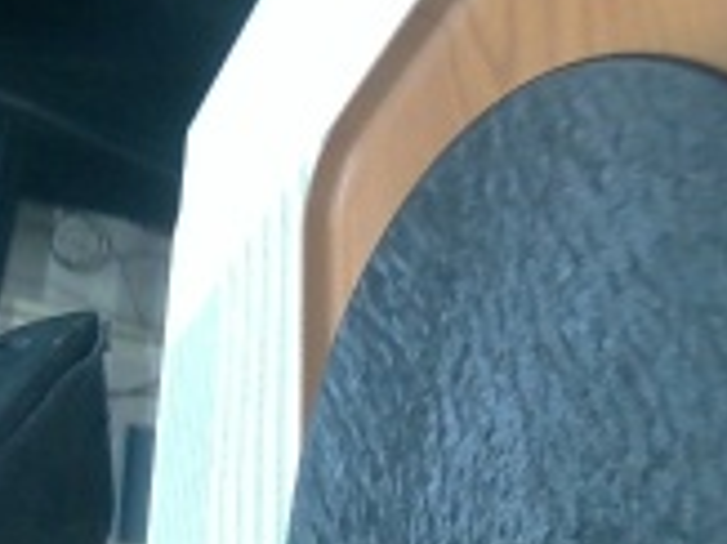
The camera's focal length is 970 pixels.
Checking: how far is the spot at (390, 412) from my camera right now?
256 millimetres

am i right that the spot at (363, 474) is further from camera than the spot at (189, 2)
no

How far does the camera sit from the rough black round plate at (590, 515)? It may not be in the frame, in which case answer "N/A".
181 millimetres

